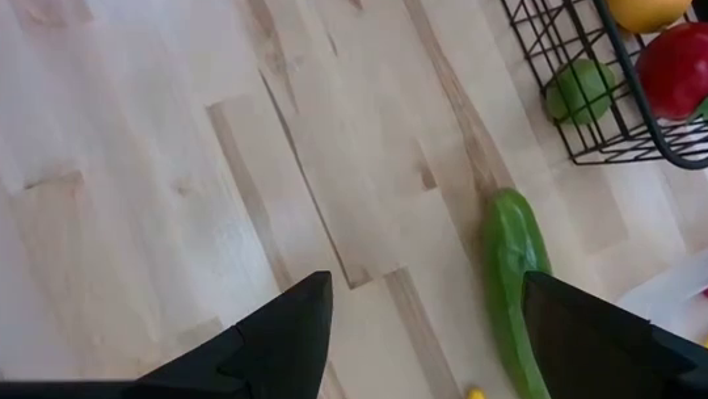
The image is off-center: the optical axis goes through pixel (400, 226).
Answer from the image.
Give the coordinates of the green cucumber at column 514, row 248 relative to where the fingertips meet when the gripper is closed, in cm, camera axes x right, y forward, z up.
(6.9, 17.6, 0.0)
